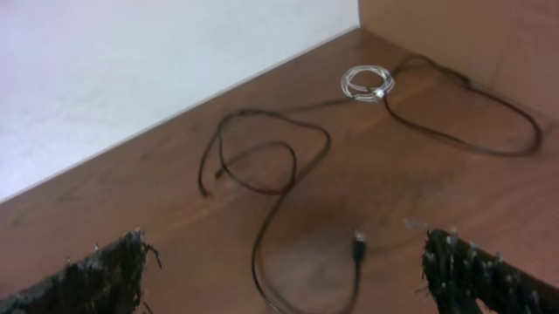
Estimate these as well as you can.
Of the two, the wooden side wall at (x=472, y=35) and the surface at (x=388, y=200), the one nearest the camera is the surface at (x=388, y=200).
The camera sees the surface at (x=83, y=110) at a depth of 25.1 inches.
The estimated depth of the surface at (x=548, y=135) from the camera is 17.9 inches.
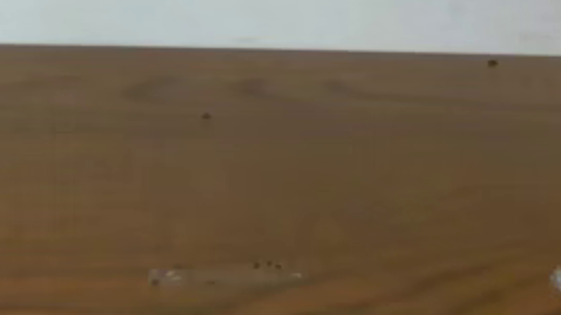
Of the two, the surface at (x=140, y=251) and the surface at (x=86, y=172), the one nearest the camera is the surface at (x=140, y=251).
The camera sees the surface at (x=315, y=190) at a depth of 17.3 inches.
The estimated depth of the surface at (x=495, y=255) from the camera is 16.0 inches.
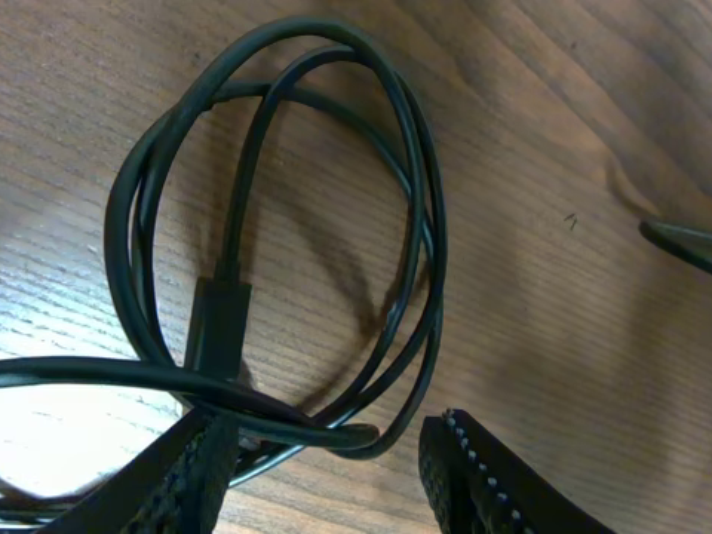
Of the two, the surface at (x=473, y=497) and the surface at (x=181, y=309), the one nearest the camera is the surface at (x=473, y=497).
The camera sees the surface at (x=531, y=153) at a depth of 7.4 inches.
The estimated depth of the plug at (x=221, y=315) from the camera is 5.8 inches.
